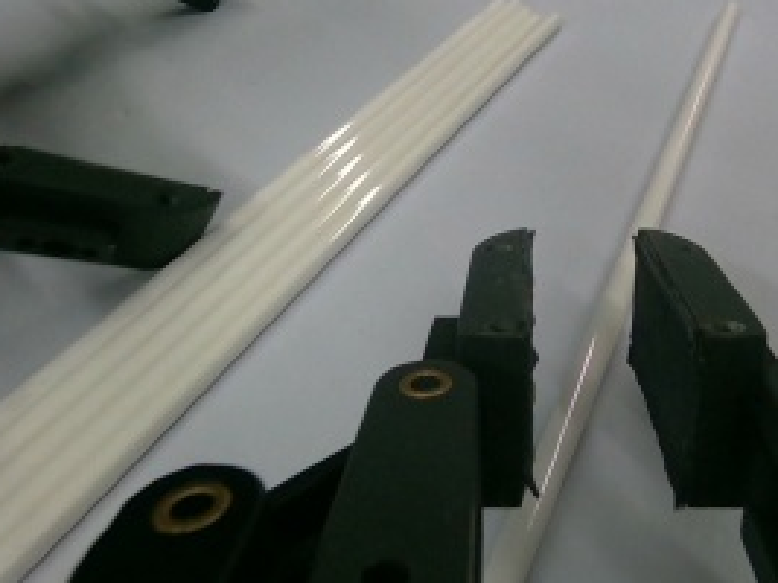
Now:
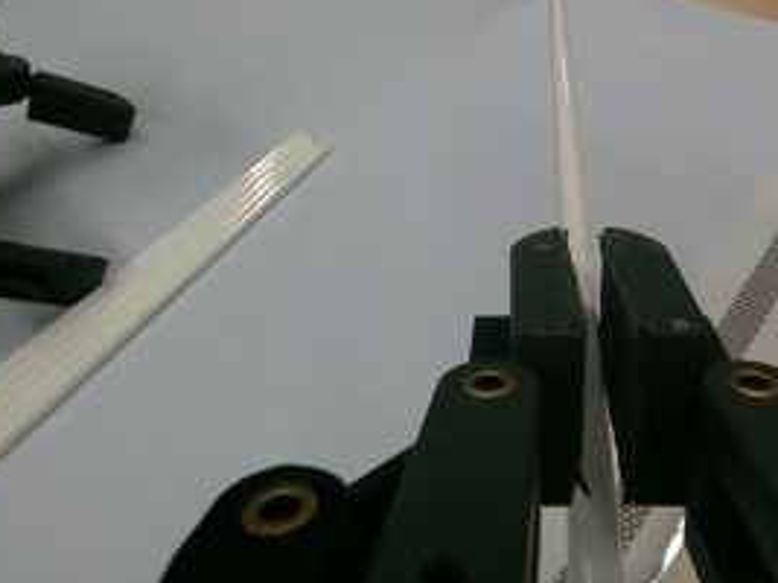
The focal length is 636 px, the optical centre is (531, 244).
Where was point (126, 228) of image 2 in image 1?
[234, 144]
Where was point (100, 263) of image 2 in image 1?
[208, 198]
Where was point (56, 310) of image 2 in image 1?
[136, 276]
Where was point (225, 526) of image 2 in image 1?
on the gripper
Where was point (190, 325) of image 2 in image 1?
[372, 313]
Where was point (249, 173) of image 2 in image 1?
[431, 58]
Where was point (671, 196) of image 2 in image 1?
out of view
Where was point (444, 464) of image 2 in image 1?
on the gripper
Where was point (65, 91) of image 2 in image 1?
out of view
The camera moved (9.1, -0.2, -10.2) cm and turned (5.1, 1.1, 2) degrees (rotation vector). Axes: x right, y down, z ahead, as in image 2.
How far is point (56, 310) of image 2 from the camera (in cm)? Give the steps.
In image 1: (136, 276)
Lens distortion: small
With the camera's turn undone = (136, 276) rotated by (-5.1, -1.1, -2) degrees = (117, 348)
Parallax in x = 117 - 56 = 61 px
Pixels from centre = 117 - 531 = -414 px
Depth = (focal length × move right - pixels from centre × move ahead) / parallax = (636 × 9.1 - (-414) × (-10.2)) / 61 = (5787.6 - 4222.8) / 61 = 1564.8 / 61 = 25.7 cm
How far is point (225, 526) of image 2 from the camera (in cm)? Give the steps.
In image 1: it moves with the camera, so can't triangulate
Depth by eye ≈ 5.2 cm
